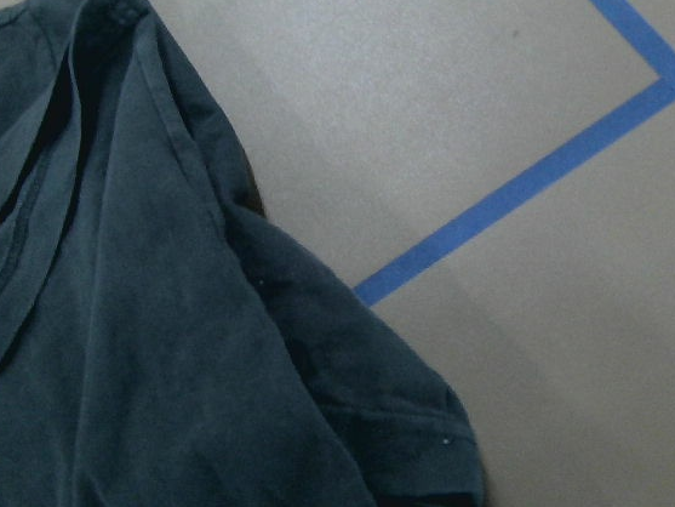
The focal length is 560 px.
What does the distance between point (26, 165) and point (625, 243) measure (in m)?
0.247

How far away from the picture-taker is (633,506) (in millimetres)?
183

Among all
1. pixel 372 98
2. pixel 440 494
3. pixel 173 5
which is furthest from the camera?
pixel 173 5

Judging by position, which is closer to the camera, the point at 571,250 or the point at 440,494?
the point at 440,494

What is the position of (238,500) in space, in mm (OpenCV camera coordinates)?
(-31, 77, 175)

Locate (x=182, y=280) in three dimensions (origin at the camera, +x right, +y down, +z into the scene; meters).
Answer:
(-0.056, 0.010, 0.201)

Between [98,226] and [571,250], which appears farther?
[98,226]

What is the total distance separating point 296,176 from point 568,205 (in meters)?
0.104

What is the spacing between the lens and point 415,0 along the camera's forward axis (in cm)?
23.0

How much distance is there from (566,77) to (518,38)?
0.024 m

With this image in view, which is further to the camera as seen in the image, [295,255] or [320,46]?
[320,46]

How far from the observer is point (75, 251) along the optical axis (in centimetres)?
23.6

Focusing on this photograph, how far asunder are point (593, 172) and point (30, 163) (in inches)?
9.19

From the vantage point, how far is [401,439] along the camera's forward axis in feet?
0.595

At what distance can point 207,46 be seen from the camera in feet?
0.809

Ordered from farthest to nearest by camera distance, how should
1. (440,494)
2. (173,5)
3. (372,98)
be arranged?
1. (173,5)
2. (372,98)
3. (440,494)

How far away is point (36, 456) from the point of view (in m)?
0.228

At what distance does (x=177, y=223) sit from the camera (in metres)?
0.206

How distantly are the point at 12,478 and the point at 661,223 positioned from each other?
0.884ft

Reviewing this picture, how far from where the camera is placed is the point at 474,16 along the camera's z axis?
0.732 ft

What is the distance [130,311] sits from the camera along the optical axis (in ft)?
0.668

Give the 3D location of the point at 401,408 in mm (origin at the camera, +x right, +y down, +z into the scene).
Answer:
(21, 51, 184)

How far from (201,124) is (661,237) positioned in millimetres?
175
